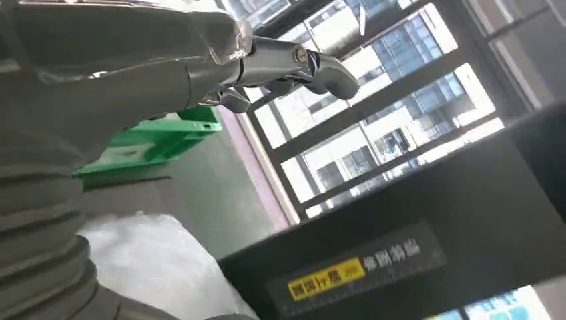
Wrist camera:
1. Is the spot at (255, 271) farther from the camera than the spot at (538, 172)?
yes
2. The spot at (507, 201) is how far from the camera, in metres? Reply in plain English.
Along the camera's viewing axis, the spot at (507, 201) is 0.266 meters out.
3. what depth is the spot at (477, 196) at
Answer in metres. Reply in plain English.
The distance between the lens and the spot at (477, 196) is 0.275 meters.
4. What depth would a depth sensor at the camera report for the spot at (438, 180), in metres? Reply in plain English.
The camera is separated from the spot at (438, 180) by 0.286 meters.
